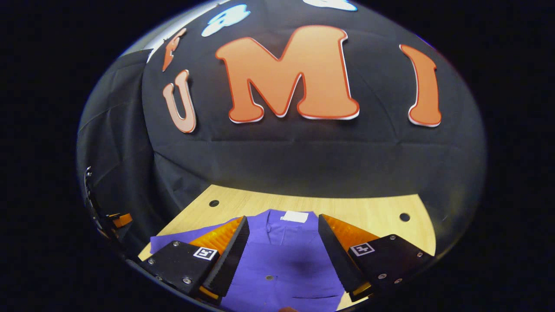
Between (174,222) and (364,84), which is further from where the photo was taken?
(174,222)

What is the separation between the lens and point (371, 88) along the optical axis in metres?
0.24

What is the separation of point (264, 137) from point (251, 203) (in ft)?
1.14

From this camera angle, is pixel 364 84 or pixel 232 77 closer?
pixel 364 84

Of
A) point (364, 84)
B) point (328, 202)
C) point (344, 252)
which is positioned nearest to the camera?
point (344, 252)

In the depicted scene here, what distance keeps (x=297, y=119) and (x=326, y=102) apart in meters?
0.10

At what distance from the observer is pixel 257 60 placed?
263 millimetres

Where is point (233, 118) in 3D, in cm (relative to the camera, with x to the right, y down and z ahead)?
(-14.2, -14.7, 40.3)

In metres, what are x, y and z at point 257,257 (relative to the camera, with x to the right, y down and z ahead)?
(-0.061, 0.311, 0.297)

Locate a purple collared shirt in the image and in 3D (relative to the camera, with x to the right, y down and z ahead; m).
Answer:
[282, 260], at (0.009, 0.312, 0.288)

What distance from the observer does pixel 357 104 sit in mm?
278

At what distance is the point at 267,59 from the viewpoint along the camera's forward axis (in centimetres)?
25.7

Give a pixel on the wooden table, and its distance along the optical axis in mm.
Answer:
(360, 207), 455 mm

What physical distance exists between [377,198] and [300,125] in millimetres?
488

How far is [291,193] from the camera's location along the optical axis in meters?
0.59

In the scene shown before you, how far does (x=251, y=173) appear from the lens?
0.56 metres

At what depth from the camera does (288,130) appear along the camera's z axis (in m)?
0.39

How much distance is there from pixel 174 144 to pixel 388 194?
3.597 feet

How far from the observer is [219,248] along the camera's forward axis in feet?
0.26
